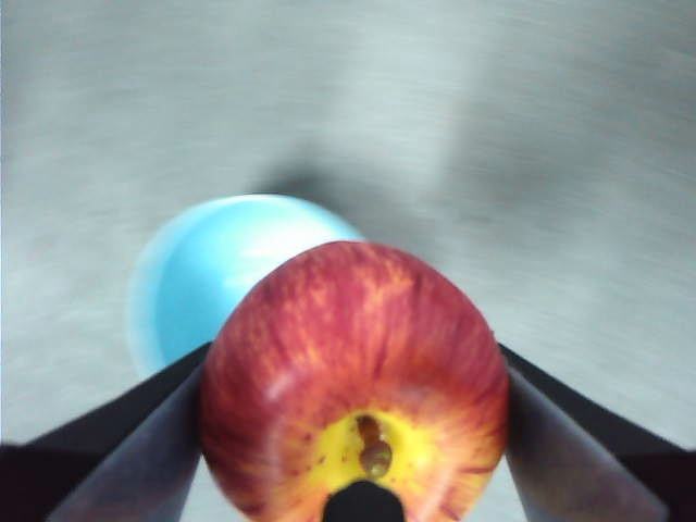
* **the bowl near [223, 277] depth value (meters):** 0.29
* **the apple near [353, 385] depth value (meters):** 0.09
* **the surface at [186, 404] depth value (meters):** 0.10
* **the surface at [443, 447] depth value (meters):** 0.10
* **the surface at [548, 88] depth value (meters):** 0.26
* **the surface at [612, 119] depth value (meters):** 0.25
